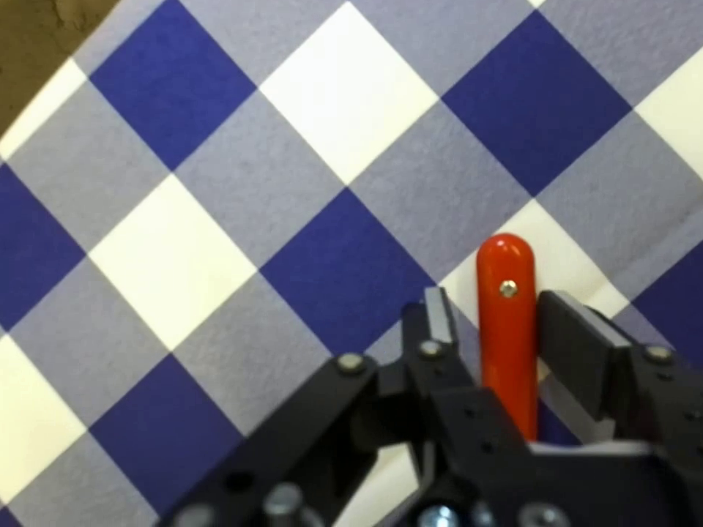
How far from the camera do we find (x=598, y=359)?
12.4 centimetres

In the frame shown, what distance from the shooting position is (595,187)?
0.160 m

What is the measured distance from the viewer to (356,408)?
106 mm

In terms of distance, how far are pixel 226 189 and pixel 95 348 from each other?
71 mm

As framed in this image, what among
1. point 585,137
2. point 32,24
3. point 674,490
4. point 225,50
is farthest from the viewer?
point 32,24

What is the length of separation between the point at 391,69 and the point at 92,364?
0.140 m

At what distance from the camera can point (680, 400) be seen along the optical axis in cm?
9.8

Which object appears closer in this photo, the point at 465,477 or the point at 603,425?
the point at 465,477

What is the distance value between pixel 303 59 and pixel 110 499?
16.1 centimetres

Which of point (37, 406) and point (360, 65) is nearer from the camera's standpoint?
point (360, 65)

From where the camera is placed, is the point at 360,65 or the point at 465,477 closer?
the point at 465,477

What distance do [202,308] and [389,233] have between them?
0.067 metres

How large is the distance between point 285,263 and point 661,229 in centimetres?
11.8

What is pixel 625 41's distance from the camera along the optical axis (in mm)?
158

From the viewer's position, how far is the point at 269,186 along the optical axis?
0.179 m

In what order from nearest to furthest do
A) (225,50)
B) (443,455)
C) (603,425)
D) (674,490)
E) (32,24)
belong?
(674,490) → (443,455) → (603,425) → (225,50) → (32,24)

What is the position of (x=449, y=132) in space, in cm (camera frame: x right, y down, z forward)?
(3.1, -4.2, 16.8)

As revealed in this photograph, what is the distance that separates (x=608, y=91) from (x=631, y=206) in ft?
0.118

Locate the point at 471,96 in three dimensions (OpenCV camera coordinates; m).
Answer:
(0.038, -0.053, 0.167)

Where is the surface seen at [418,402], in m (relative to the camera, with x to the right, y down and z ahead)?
(0.015, 0.030, 0.116)

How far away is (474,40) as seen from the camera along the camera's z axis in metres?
0.167

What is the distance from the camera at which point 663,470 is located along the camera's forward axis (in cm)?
8.3

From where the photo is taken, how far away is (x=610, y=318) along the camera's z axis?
160mm
